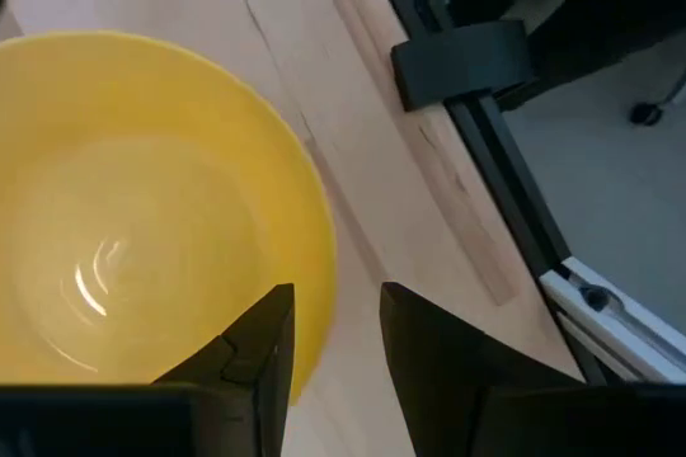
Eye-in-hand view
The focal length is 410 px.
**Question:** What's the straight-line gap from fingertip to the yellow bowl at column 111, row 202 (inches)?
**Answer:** 3.5 inches

